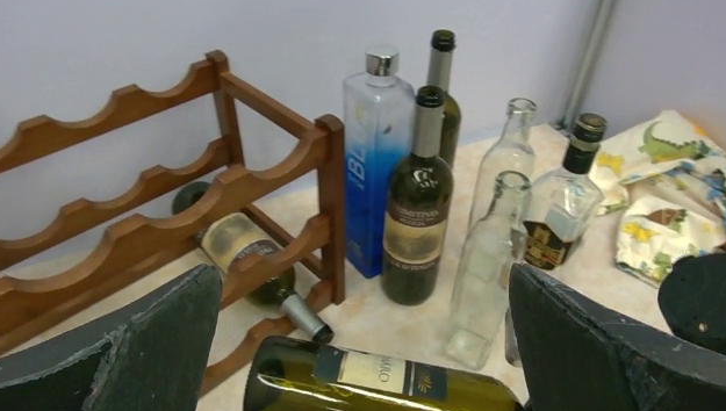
[INFO] the spot at 579,324 depth (from camera) (millimeters): 101
[INFO] camera range gap the spot at 448,37 over the spot at 181,287 (millimeters): 470
[INFO] the spot at 253,338 depth estimate (millimeters): 574
[INFO] further back: the spot at 266,27 or the spot at 98,132: spot at 266,27
[INFO] the spot at 448,37 ↔ the spot at 579,324 distance (millimeters): 542
[INFO] range the spot at 98,132 to the spot at 266,27 (millimeters): 261
[INFO] the spot at 178,361 depth from viewpoint (millimeters): 116
